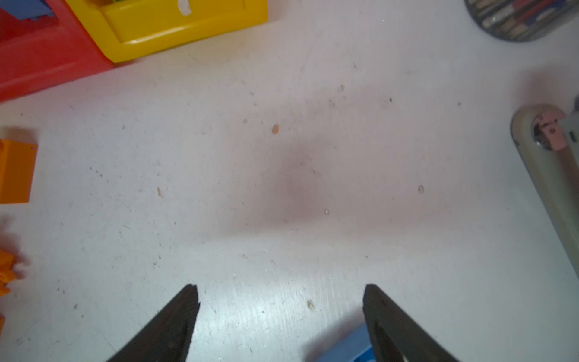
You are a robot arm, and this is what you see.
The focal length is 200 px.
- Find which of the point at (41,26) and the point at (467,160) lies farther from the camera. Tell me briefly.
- Probably the point at (467,160).
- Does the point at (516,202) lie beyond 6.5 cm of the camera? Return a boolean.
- true
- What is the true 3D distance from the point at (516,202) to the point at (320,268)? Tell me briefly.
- Around 16.2 cm.
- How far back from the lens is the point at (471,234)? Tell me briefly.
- Approximately 16.0 cm.
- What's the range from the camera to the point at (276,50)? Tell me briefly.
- The point at (276,50) sits about 17.4 cm away.
